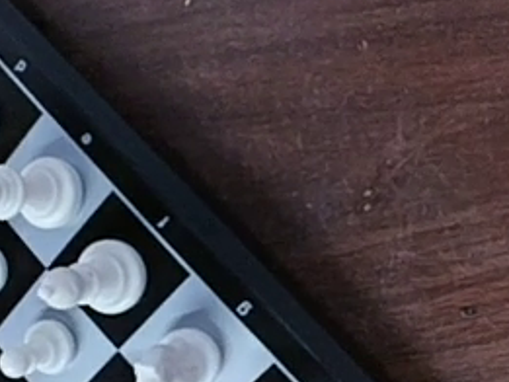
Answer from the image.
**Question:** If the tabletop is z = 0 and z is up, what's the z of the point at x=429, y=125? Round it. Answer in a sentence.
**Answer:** Its height is 0cm.

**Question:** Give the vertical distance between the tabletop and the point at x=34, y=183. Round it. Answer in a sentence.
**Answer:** Its height is 3cm.

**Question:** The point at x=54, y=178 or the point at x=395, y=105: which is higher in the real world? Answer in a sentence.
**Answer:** The point at x=54, y=178 is higher.

